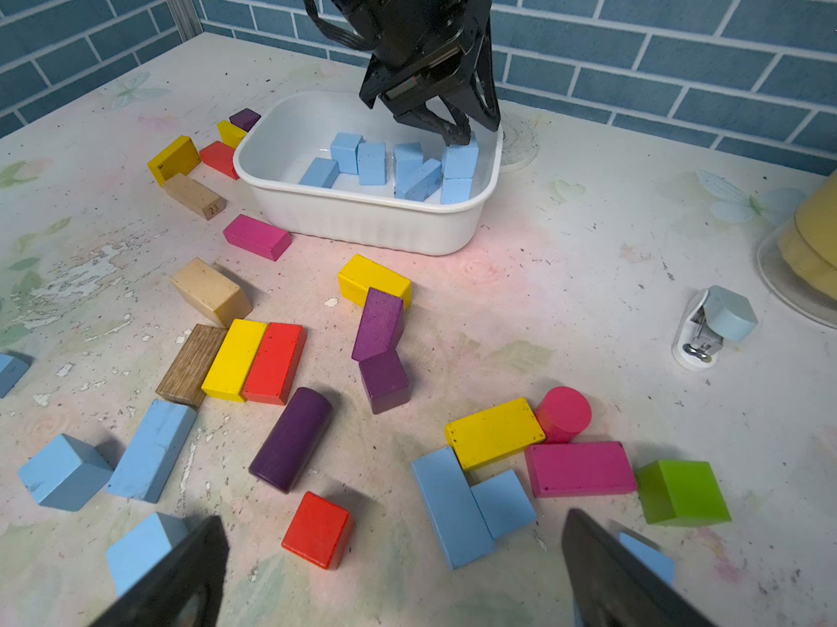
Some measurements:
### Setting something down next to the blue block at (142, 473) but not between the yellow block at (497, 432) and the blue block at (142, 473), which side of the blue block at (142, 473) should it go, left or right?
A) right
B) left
B

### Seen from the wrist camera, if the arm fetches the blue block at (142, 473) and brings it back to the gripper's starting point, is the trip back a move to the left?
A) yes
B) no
B

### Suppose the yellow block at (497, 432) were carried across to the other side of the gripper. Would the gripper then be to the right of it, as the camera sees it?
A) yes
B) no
A

